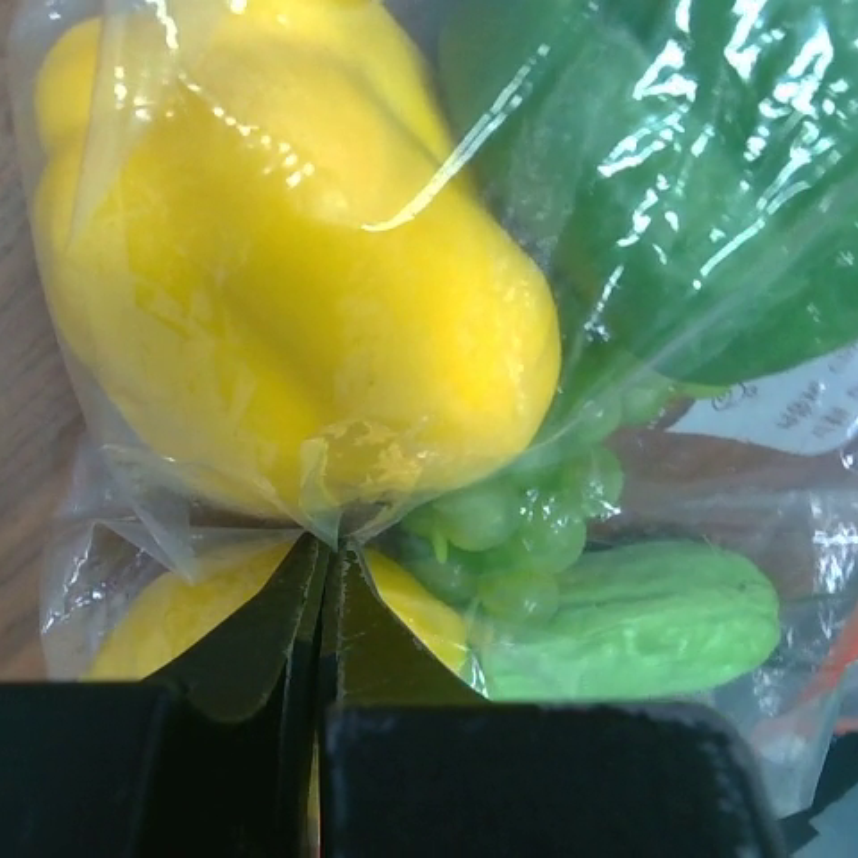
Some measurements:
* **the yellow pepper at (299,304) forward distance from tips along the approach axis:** 1.1 cm
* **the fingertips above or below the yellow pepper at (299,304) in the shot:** below
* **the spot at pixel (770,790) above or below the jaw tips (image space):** below
